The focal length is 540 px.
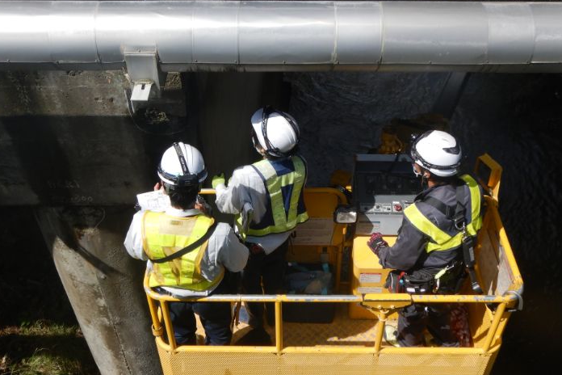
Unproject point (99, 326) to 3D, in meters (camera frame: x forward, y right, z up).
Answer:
(7.66, -2.56, -1.96)

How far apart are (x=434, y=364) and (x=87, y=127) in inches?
162

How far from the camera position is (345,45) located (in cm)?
431

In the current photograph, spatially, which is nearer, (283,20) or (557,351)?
(283,20)

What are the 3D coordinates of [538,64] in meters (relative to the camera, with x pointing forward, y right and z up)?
(4.52, 2.13, 1.02)

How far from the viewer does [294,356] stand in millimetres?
4855

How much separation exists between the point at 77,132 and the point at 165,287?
2.11 metres

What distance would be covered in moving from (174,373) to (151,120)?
249 centimetres

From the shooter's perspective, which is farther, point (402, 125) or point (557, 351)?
point (557, 351)

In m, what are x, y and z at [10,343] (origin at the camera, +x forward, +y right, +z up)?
(11.30, -5.65, -3.26)

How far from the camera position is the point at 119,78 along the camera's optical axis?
5.29m

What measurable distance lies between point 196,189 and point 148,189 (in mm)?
2113

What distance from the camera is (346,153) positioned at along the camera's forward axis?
14039mm

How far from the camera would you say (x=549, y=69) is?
4564mm

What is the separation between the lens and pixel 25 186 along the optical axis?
20.1ft

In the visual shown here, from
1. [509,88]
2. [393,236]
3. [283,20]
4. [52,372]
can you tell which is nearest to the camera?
[283,20]

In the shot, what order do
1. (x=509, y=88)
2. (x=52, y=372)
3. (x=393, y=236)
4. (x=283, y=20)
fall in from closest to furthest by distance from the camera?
(x=283, y=20) < (x=393, y=236) < (x=52, y=372) < (x=509, y=88)

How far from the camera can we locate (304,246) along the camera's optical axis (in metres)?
5.96

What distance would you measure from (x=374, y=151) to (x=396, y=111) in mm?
9385

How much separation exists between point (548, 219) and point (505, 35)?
31.7 ft

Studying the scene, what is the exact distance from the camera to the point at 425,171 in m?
4.66

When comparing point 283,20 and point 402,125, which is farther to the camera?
point 402,125

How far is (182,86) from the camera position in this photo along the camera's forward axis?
527 centimetres
